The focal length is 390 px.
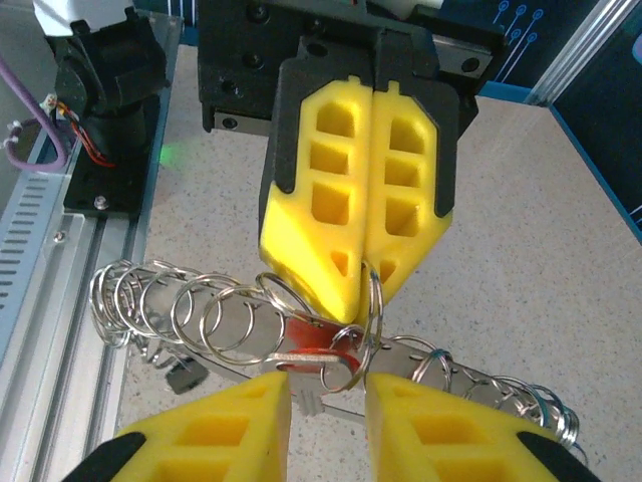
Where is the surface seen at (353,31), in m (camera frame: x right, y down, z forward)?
(0.009, -0.063, 0.115)

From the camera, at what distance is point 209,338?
11.8 cm

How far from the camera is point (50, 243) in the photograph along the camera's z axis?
0.367 meters

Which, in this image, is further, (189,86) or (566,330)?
(189,86)

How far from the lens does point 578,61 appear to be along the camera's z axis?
762mm

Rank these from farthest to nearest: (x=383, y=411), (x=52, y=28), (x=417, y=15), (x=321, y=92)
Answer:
(x=52, y=28), (x=417, y=15), (x=321, y=92), (x=383, y=411)

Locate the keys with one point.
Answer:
(321, 336)

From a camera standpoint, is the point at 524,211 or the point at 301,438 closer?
the point at 301,438

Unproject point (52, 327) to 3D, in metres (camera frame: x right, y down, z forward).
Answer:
(-0.226, 0.069, 0.326)

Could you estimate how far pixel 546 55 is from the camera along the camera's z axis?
0.780 metres

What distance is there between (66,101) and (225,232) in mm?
189

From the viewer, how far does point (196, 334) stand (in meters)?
0.119

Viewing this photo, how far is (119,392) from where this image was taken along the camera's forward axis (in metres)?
0.312

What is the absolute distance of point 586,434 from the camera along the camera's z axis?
395mm

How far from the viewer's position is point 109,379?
315 millimetres

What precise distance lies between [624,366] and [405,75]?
0.516 m
